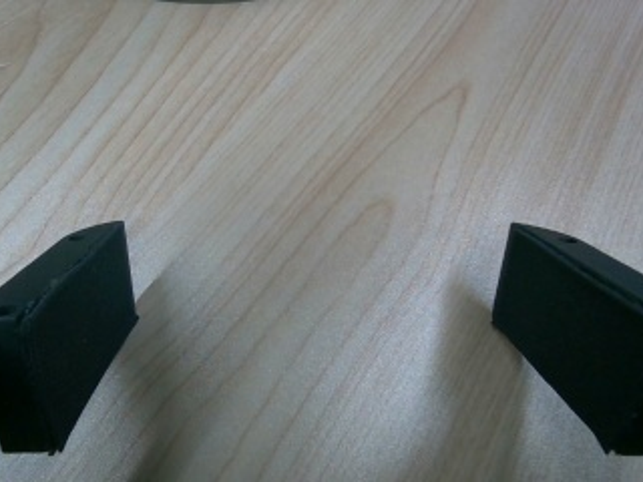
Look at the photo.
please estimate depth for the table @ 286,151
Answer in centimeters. ~12.0 cm
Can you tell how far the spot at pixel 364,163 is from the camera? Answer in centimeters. ~12.1 cm
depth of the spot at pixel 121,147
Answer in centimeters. ~11.6 cm
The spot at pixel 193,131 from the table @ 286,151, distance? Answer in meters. ~0.027 m
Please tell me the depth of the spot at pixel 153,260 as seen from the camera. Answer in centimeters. ~10.3 cm
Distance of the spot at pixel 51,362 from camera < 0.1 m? Yes
